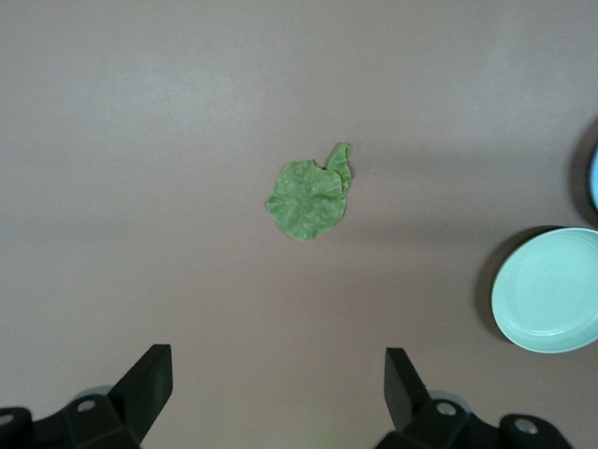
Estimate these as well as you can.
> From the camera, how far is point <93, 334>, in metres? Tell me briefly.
From the viewpoint of this photo, point <93, 334> is 0.59 m away.
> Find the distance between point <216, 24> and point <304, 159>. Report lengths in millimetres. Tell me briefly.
The vector from point <216, 24> to point <304, 159> has a length of 206 mm.
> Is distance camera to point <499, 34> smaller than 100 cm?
yes
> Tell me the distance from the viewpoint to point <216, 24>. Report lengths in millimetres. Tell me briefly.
In this image, the depth of point <216, 24> is roughly 464 mm.
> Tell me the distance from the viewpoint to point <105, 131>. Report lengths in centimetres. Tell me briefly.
The estimated depth of point <105, 131> from the camera is 50 cm.
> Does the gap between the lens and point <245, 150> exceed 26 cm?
yes
